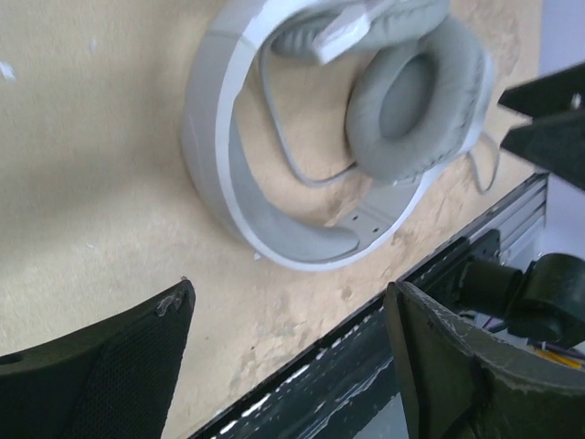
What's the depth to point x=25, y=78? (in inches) 7.0 in
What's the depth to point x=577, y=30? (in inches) 20.7 in
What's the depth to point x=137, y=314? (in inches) 4.2 in
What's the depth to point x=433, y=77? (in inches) 10.0 in
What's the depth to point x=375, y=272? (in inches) 14.5 in
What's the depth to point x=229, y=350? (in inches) 10.8 in
